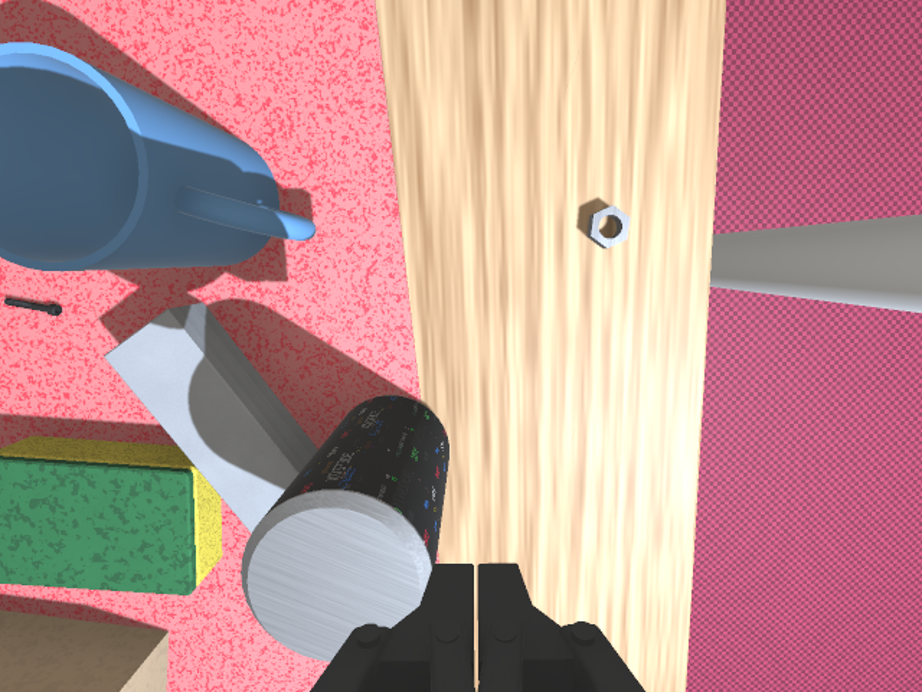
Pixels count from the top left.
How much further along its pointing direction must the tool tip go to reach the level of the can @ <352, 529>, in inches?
around 1.6 inches

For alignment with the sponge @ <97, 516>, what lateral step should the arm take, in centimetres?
left by 19.7 centimetres

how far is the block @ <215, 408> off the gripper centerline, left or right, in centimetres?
left by 13.0 centimetres

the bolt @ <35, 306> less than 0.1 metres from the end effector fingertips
nope

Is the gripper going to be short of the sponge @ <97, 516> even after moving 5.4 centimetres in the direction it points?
yep

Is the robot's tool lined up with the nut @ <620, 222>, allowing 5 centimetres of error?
nope

